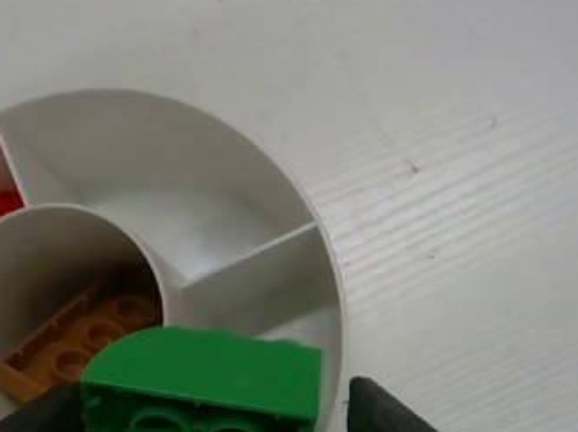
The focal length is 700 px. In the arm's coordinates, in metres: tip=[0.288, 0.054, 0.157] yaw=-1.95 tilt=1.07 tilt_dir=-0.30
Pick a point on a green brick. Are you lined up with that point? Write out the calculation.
Green brick: at (203, 408)
Going straight down, the gripper lands at: (214, 396)
Error right in the picture ≈ -0.003 m
Error up in the picture ≈ -0.003 m
Picture right, in the arm's axes = (cos(yaw), sin(yaw)) = (cos(-1.95), sin(-1.95)) = (-0.370, -0.929)
Picture up, in the arm's axes = (-sin(yaw), cos(yaw)) = (0.929, -0.370)
Move = error right × picture right + error up × picture up = -0.003 × (-0.370, -0.929) + (-0.003) × (0.929, -0.370) = (-0.002, 0.004) m
Goal = tip + move = (0.288, 0.054) + (-0.002, 0.004) = (0.286, 0.058) m
Distance to move = √((-0.002)² + 0.004²) = 0.004 m
Lined up (within 0.02 m)? 0.004 < 0.02, so yes
